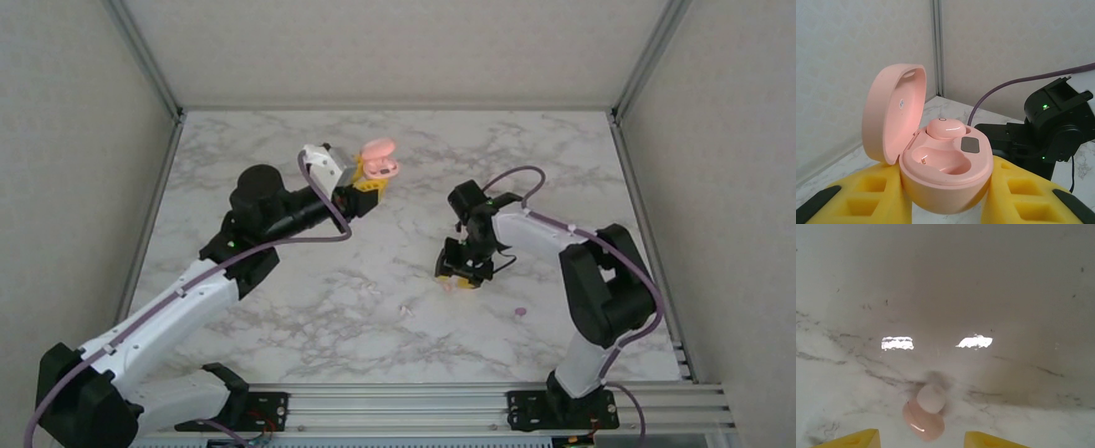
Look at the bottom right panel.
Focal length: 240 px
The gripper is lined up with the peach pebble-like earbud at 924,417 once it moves 0.000 meters to the left and 0.001 meters up.
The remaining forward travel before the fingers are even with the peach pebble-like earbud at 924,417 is 0.010 meters.
